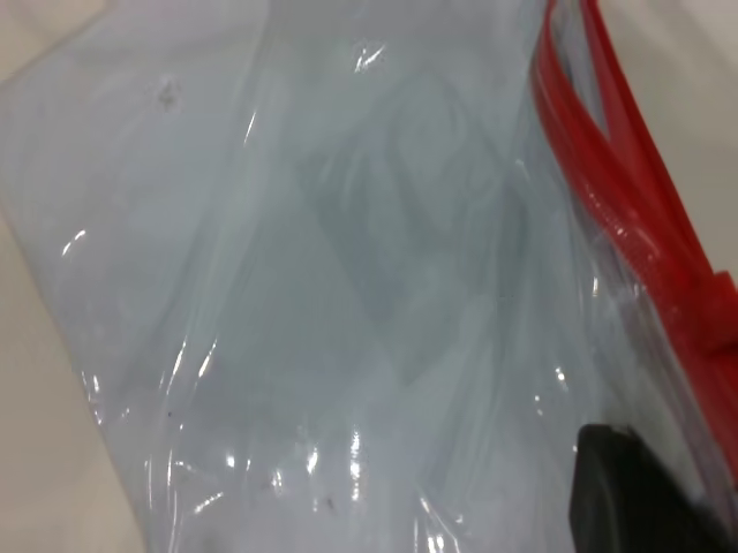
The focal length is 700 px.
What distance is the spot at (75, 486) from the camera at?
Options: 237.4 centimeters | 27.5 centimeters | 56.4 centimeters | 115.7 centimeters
27.5 centimeters
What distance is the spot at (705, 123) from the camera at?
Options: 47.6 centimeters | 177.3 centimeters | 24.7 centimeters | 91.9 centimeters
24.7 centimeters
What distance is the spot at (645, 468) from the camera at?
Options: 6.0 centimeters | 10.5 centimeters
10.5 centimeters
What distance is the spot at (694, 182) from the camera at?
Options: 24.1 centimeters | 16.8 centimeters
24.1 centimeters
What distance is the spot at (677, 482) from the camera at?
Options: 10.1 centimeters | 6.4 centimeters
10.1 centimeters
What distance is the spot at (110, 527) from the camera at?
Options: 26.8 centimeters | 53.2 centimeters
26.8 centimeters
